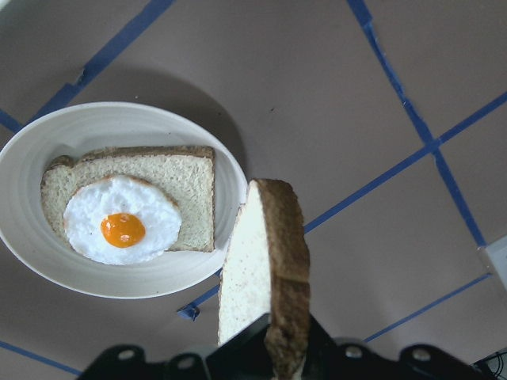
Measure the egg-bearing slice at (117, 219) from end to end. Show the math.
True size ≈ 9.2 cm
Opposite edges: (63, 219), (181, 219)
Size in the image = 181 − 63 = 118 px
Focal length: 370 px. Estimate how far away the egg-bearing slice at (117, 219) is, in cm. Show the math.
Depth = focal length × true size ÷ size in the image = 370 × 9.2 ÷ 118 = 28.8 cm
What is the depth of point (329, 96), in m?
0.295
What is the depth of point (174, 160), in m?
0.282
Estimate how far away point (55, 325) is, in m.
0.398
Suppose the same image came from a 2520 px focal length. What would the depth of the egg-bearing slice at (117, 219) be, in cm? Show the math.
Depth = focal length × true size ÷ size in the image = 2520 × 9.2 ÷ 118 = 196.5 cm
